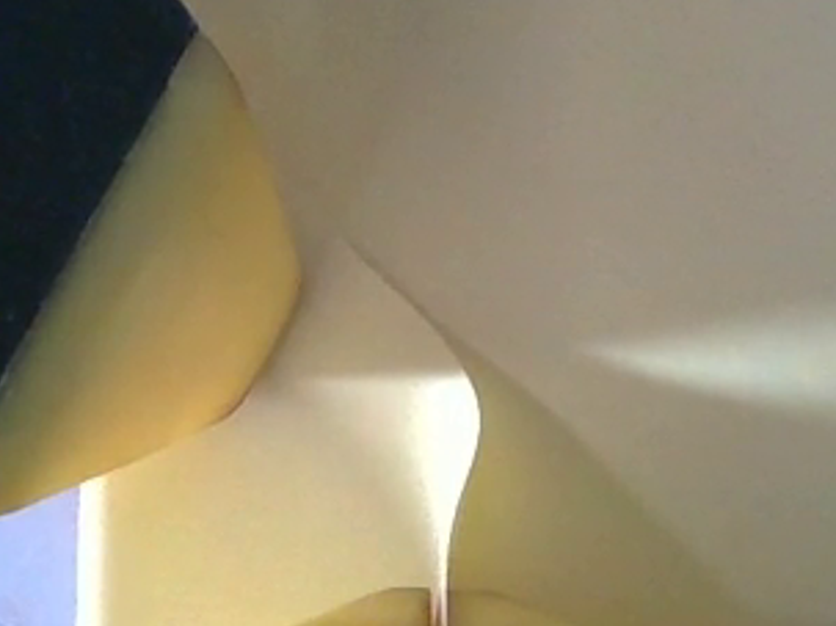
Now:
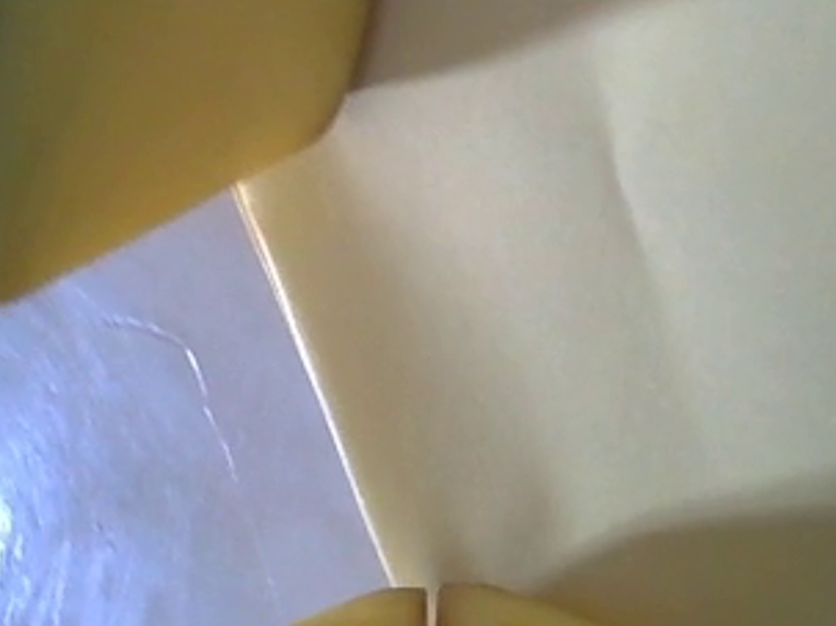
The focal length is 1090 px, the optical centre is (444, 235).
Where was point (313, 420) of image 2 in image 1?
out of view
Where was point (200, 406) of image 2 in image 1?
out of view
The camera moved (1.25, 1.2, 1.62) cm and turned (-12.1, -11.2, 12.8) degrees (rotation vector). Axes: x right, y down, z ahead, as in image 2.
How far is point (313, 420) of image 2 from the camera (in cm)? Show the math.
Same point in image 1: out of view, so can't triangulate
Depth ≈ 10.1 cm
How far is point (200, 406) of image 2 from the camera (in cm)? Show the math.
Same point in image 1: out of view, so can't triangulate
Depth ≈ 10.8 cm
